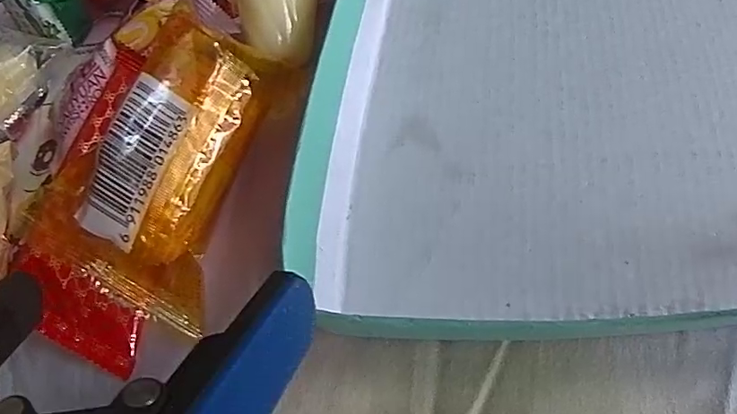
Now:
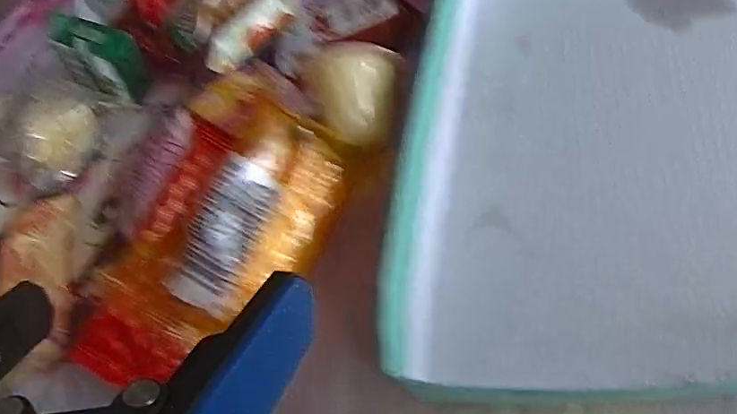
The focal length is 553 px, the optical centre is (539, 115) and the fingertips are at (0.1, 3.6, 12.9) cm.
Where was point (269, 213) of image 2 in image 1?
[176, 134]
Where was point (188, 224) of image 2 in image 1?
[100, 153]
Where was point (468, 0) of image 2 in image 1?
out of view
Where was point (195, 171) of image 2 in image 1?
[112, 99]
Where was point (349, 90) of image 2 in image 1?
[269, 4]
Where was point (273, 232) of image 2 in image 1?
[180, 154]
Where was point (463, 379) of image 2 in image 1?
[378, 310]
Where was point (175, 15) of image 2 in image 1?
out of view
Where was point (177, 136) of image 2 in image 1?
[102, 68]
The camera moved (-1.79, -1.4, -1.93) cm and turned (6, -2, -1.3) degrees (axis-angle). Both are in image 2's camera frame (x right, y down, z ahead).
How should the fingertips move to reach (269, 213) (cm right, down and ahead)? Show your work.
Same point in image 1: (176, 134)
Lens distortion: too large to triangulate
Depth by eye ≈ 16.7 cm
Right of the camera ≈ -9.0 cm
Down from the camera ≈ 3.3 cm
From the fingertips = (right, down, depth) - fingertips = (-9.0, 3.3, 16.7) - (0.1, 3.6, 12.9) = (-9.1, -0.3, 3.8) cm
Would the fingertips close on that exact spot? no
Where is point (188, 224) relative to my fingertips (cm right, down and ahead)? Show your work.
Same point in image 1: (100, 153)
Lens distortion: too large to triangulate
Depth by eye ≈ 15.3 cm
Right of the camera ≈ -11.5 cm
Down from the camera ≈ 3.6 cm
From the fingertips = (right, down, depth) - fingertips = (-11.5, 3.6, 15.3) - (0.1, 3.6, 12.9) = (-11.6, 0.0, 2.4) cm
Would the fingertips close on that exact spot? no
